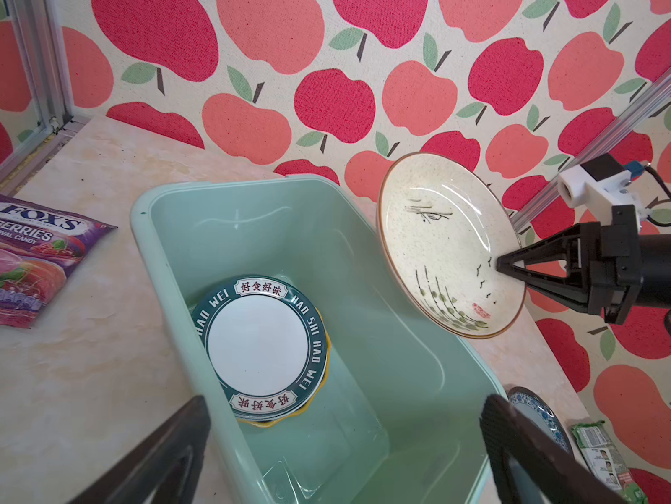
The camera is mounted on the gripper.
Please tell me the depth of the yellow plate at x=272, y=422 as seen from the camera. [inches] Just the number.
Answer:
13.5
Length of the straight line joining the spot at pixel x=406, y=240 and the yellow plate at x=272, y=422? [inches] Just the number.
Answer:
10.2
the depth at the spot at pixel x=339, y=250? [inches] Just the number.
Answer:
16.4
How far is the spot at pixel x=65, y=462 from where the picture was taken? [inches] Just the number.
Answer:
10.9
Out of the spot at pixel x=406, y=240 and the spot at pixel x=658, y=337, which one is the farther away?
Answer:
spot at pixel x=658, y=337
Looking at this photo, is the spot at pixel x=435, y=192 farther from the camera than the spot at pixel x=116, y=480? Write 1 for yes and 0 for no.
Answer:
1
